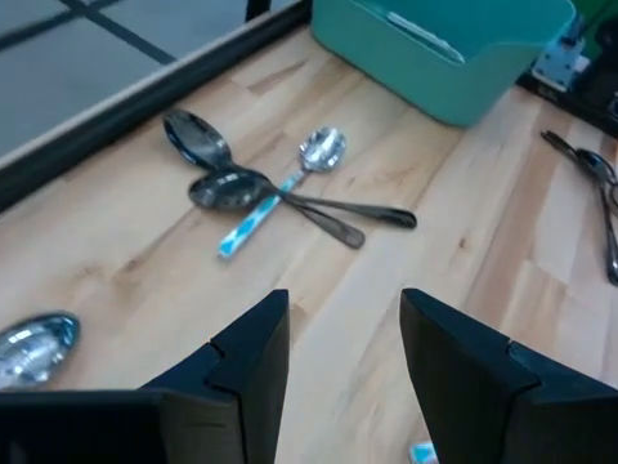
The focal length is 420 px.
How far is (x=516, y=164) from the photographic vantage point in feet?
1.555

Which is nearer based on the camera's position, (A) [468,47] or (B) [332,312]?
(B) [332,312]

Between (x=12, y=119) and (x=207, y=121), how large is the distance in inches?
53.08

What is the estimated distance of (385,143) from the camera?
442 mm

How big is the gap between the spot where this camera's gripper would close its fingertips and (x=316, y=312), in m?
0.209

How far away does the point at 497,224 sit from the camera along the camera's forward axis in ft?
1.347

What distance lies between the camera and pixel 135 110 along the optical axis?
0.371 meters

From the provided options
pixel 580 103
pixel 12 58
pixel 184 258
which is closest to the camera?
pixel 184 258

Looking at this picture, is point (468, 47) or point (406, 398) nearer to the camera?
point (406, 398)

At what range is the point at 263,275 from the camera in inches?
12.69

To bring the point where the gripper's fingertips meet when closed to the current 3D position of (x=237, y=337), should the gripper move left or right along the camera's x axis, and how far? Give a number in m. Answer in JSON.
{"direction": "left", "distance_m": 0.023}

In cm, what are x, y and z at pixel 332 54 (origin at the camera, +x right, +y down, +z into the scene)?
(2.9, -21.8, 51.5)

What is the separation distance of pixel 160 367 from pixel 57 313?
0.077 meters

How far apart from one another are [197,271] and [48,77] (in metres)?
1.606

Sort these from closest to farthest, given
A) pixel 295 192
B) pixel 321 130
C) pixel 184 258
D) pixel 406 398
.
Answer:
pixel 406 398
pixel 184 258
pixel 295 192
pixel 321 130

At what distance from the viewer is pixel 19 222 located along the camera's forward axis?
0.989 ft

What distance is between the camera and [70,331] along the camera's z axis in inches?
10.40

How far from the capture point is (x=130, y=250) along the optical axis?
30.9 centimetres

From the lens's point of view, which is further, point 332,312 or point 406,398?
point 332,312

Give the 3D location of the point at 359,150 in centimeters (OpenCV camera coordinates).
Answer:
(5.2, -8.4, 42.8)

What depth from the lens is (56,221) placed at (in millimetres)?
309

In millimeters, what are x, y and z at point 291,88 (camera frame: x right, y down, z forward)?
(-19, -158, 460)

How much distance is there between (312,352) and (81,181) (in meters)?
0.227

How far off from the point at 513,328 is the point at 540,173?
216 millimetres

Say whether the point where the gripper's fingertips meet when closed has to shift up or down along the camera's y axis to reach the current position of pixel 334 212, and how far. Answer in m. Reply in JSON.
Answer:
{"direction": "up", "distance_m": 0.038}

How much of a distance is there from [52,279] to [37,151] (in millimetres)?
108

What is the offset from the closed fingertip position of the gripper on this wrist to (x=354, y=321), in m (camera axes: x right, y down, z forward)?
(0.025, 0.048, 0.208)
